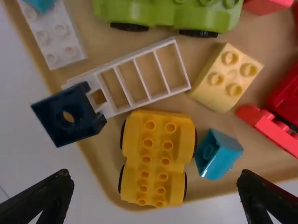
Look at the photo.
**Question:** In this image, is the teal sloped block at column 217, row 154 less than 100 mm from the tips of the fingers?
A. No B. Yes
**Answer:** B

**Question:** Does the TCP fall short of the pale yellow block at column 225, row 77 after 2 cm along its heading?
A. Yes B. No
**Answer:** A

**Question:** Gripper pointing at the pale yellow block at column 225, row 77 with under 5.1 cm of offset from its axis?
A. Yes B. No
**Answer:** B

